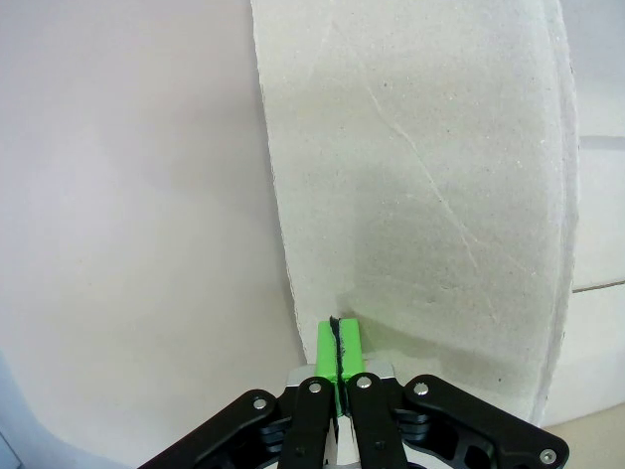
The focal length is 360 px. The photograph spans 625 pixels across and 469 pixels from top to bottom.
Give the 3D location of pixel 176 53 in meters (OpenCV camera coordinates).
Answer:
(-0.077, -0.103, 0.177)

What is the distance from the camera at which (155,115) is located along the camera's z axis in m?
0.189

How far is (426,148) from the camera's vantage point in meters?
0.137

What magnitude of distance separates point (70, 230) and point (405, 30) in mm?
247

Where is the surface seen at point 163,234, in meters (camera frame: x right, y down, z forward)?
(-0.092, 0.000, 0.209)

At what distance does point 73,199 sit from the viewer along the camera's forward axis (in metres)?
0.213

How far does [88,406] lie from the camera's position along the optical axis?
0.278 m

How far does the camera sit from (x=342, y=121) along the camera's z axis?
0.150 meters

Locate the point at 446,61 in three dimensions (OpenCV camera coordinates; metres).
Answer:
(0.053, -0.068, 0.123)

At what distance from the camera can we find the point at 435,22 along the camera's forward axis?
0.120m

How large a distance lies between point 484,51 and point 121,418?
1.244ft

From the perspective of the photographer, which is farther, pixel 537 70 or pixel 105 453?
pixel 105 453

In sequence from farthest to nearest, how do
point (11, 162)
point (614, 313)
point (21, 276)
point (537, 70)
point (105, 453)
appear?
point (105, 453) > point (21, 276) > point (11, 162) > point (614, 313) > point (537, 70)

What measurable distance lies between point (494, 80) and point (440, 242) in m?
0.071

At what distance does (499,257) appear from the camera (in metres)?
0.135

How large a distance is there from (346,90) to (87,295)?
0.763 ft

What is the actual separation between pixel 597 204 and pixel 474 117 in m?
0.116

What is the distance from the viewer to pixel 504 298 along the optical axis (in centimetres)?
13.9

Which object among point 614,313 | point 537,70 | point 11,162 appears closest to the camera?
point 537,70

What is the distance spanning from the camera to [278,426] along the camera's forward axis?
92 mm

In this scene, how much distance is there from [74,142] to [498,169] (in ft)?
0.817

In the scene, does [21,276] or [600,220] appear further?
[21,276]

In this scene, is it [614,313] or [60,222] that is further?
[60,222]
